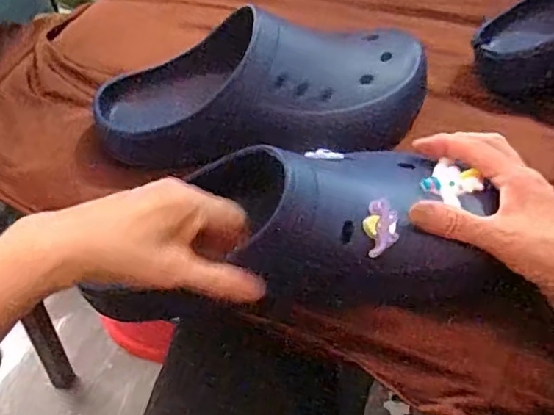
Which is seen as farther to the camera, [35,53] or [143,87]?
[35,53]

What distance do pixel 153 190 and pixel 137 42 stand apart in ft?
1.129

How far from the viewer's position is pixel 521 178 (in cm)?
38.2

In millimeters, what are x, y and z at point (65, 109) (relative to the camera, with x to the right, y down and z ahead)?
(-208, -96, 571)

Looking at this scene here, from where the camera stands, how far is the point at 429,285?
0.408 m

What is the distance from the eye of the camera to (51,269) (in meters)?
0.326

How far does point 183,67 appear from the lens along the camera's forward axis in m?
0.521

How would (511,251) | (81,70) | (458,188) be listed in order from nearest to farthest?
(511,251)
(458,188)
(81,70)

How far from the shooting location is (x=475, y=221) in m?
0.364

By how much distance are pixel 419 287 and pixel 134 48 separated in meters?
0.415

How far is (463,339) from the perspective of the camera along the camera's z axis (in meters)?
0.399

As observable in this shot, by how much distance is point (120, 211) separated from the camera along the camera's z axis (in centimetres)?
34.4

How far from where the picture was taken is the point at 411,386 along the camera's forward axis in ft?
1.312

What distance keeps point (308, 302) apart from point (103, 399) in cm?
71.2

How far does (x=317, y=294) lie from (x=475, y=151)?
0.145 metres

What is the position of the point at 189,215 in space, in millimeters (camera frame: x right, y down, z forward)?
(-54, 5, 357)

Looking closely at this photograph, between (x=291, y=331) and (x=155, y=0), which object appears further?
(x=155, y=0)

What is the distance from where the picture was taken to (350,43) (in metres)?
0.517

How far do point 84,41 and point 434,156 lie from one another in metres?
0.417

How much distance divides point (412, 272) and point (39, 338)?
71.5 centimetres

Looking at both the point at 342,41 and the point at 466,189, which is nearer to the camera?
the point at 466,189

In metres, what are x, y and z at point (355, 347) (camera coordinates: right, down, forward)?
(0.055, 0.098, 0.415)

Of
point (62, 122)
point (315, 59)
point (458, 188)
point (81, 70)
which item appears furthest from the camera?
point (81, 70)
